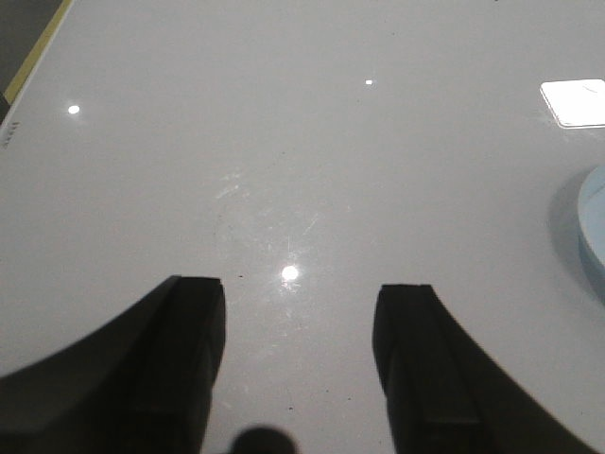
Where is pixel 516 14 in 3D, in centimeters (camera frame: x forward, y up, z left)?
(61.2, 25.0, -27.9)

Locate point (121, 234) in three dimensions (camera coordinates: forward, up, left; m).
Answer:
(0.423, -0.026, 0.165)

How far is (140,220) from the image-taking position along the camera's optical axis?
433 millimetres

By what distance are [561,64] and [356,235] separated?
341 mm

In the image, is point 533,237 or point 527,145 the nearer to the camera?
point 533,237

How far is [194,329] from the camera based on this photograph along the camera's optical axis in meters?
0.10

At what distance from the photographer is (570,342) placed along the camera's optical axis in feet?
1.10

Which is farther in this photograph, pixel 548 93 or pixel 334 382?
pixel 548 93

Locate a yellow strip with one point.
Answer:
(33, 58)

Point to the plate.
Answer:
[593, 231]

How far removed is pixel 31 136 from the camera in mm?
520

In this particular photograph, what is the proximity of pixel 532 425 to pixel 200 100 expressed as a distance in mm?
520

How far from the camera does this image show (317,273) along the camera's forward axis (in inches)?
15.12

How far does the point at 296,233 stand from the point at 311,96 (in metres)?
0.20

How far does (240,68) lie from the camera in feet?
1.90

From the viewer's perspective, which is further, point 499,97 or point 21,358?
point 499,97

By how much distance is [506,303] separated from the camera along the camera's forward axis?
0.36 m

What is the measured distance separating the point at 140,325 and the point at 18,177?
18.54 inches

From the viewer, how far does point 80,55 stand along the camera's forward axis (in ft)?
2.03
